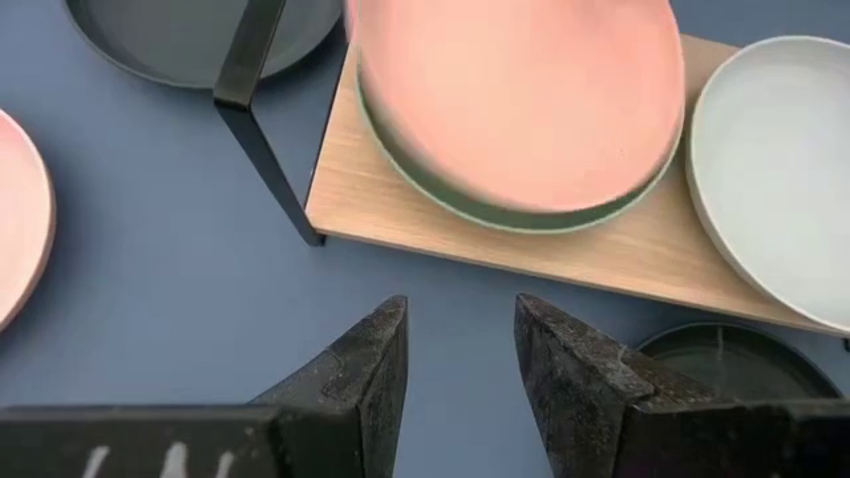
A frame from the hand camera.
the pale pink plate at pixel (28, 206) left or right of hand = Left
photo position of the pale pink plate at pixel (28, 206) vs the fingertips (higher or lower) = Higher
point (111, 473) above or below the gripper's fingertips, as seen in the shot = Below
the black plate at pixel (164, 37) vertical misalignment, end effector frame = Up by 9 centimetres
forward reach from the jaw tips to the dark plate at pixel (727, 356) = 16 centimetres
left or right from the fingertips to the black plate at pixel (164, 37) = Left
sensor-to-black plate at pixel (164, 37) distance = 30 centimetres
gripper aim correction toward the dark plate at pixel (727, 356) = Right by 20 centimetres and down by 12 centimetres
